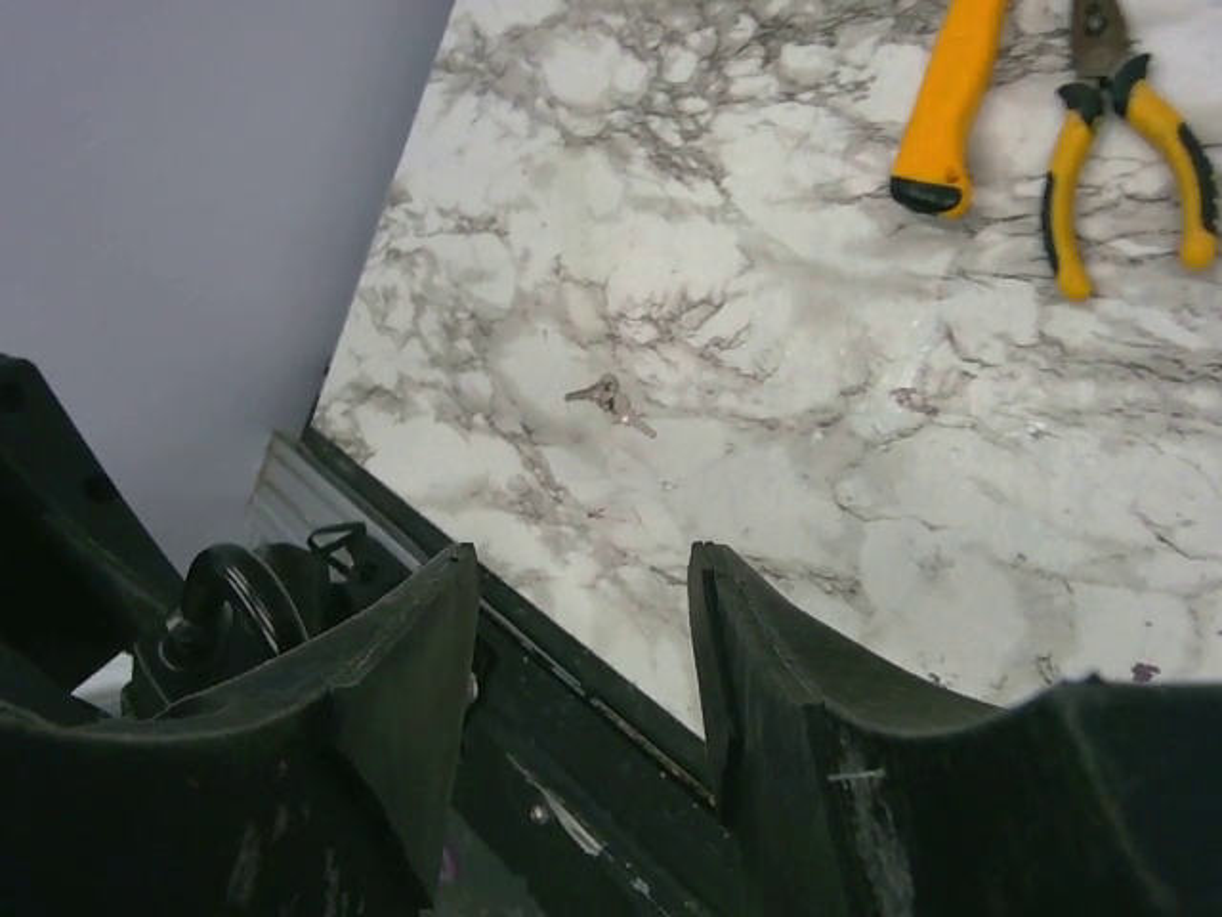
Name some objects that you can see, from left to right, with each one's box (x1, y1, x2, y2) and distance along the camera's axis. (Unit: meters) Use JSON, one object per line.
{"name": "small metal key", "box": [565, 374, 621, 411], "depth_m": 0.478}
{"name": "small metal key", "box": [605, 392, 657, 439], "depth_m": 0.471}
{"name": "orange utility knife", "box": [890, 0, 1008, 218], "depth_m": 0.343}
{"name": "yellow pliers", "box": [1041, 0, 1218, 300], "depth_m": 0.315}

